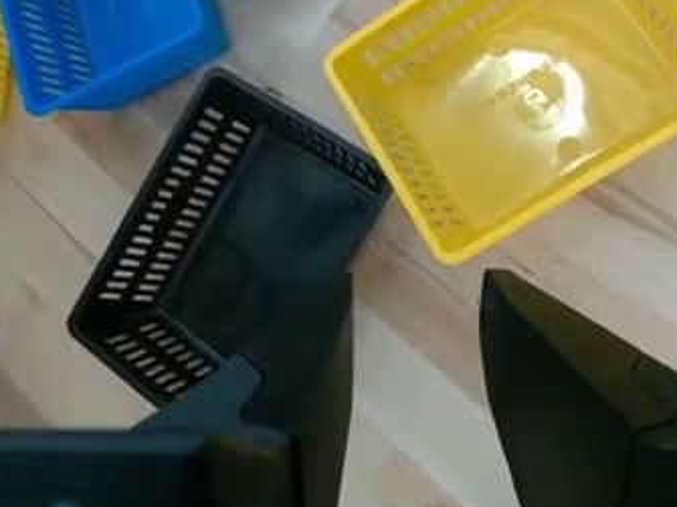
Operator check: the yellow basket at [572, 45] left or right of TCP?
right
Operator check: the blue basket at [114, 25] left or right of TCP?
left
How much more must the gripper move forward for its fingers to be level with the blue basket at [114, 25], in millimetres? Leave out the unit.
324
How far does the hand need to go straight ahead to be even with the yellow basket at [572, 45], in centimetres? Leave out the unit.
23.7
